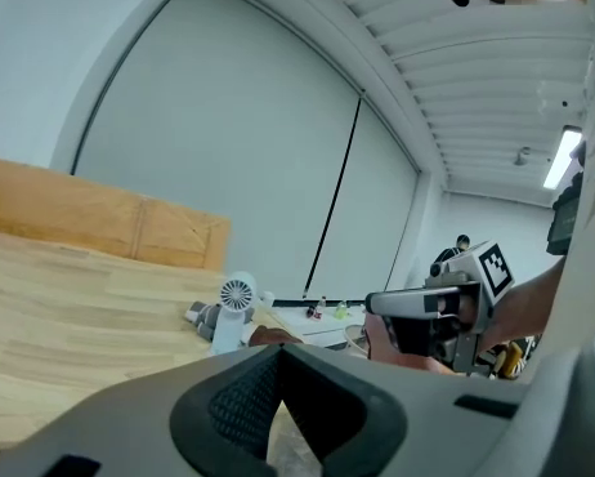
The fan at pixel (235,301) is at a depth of 1 foot.
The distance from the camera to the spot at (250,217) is 4 feet.
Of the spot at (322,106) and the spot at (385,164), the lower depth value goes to the spot at (322,106).
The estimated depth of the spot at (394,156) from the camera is 8 feet.
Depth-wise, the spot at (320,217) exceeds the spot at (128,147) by 3 feet.
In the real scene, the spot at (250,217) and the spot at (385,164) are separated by 6 feet, point to point.
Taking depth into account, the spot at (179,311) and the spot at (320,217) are 5 feet apart.
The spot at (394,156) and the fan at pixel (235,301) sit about 9 feet from each other.
